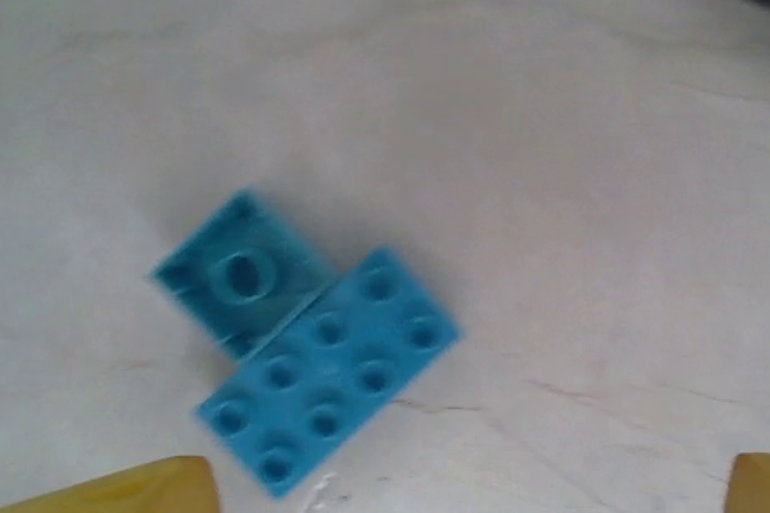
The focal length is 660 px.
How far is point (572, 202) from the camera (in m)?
0.191
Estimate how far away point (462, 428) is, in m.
0.188
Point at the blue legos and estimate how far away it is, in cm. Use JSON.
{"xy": [311, 344], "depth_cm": 16.3}
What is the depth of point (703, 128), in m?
0.195
